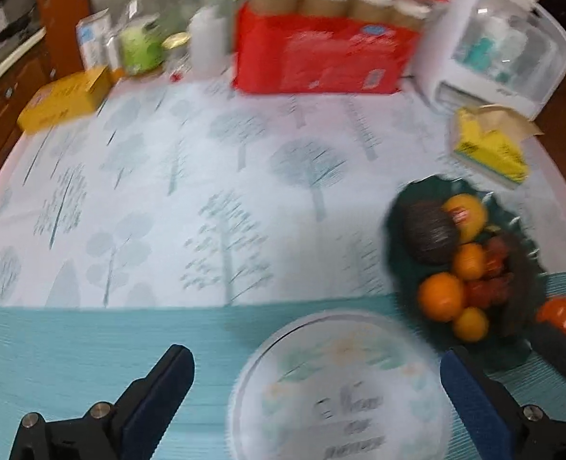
[request] What's the additional depth of the yellow tissue pack at column 490, row 147 compared with the floral plate at column 340, row 424?
A: 14cm
B: 30cm
[reply] A
[request] What's the additional depth of the surface at column 526, row 187 compared with the surface at column 370, row 215?
A: 10cm
B: 7cm
[reply] B
[request] What's the additional depth of the surface at column 321, row 101 compared with the surface at column 352, row 277?
A: 15cm
B: 8cm
[reply] A
